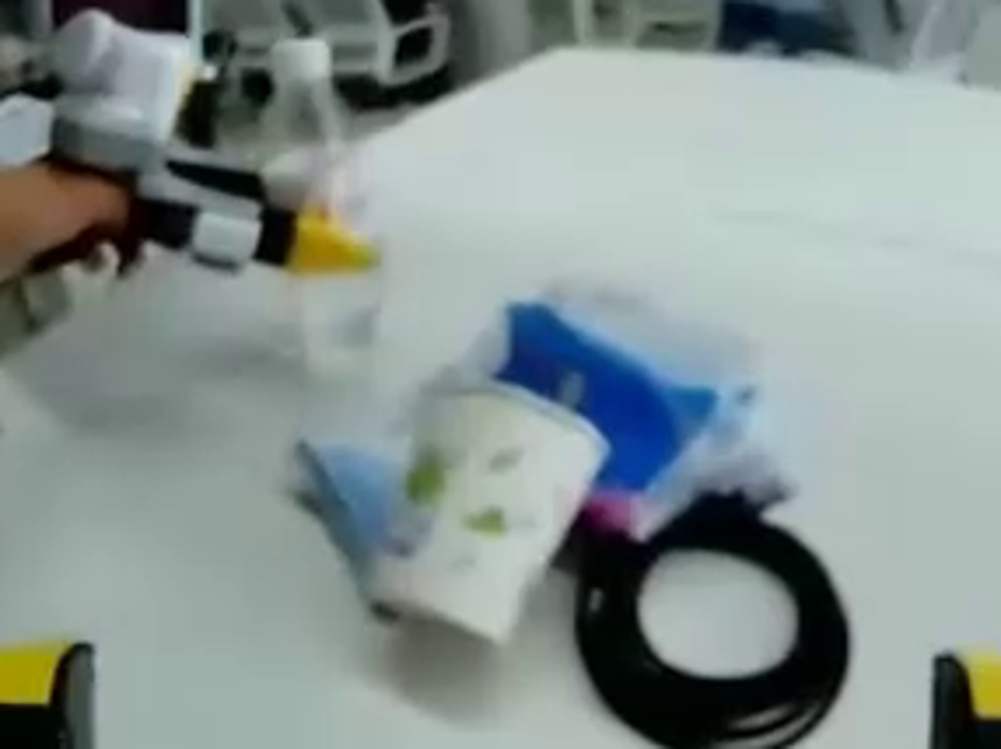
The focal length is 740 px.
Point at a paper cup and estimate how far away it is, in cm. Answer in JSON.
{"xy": [509, 460], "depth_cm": 24.8}
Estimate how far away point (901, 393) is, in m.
0.355
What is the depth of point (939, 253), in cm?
47.7
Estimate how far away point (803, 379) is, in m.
0.379
